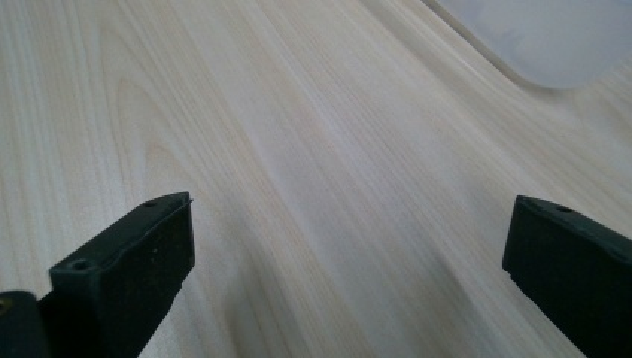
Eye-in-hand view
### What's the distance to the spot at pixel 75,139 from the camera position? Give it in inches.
The depth is 5.5 inches.

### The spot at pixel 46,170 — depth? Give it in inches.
About 5.2 inches.

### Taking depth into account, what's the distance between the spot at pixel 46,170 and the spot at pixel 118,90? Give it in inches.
That's roughly 1.8 inches.

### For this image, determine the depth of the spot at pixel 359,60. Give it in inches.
6.2 inches.

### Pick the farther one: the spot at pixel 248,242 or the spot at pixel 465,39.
The spot at pixel 465,39 is deeper.

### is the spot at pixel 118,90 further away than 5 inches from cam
Yes

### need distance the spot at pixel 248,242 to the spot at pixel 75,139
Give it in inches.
~3.6 inches

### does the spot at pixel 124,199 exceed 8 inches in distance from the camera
No

